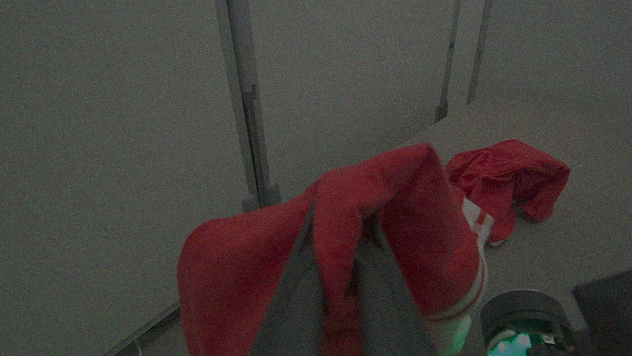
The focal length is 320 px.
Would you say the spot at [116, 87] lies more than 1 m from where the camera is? nope
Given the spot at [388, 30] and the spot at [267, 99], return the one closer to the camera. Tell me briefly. Going with the spot at [267, 99].
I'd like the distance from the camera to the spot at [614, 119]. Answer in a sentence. I'd estimate 0.889 m.
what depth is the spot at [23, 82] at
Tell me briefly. 0.454 m, roughly.
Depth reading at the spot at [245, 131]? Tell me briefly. 0.760 m, roughly.
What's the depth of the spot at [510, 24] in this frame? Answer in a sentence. It's about 1.167 m away.
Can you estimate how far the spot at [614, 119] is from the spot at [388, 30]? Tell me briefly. Straight line: 0.764 m.
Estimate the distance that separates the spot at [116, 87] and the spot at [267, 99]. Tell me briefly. Somewhere around 0.314 m.
